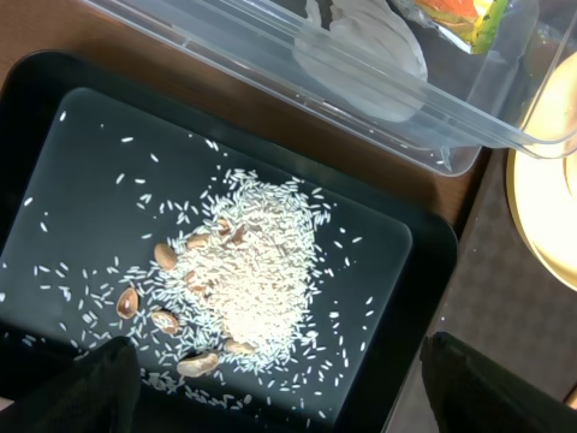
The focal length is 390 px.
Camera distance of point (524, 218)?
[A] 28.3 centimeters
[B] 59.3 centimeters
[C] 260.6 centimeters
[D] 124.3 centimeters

[A]

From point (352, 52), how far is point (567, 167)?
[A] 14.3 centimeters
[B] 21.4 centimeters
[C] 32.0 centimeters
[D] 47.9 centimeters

[B]

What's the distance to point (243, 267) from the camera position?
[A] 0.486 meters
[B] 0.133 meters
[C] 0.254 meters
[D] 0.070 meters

[C]

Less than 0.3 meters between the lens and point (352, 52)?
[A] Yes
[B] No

[A]

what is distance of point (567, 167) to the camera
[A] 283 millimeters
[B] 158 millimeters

[A]

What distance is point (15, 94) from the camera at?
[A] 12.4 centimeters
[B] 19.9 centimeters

[B]

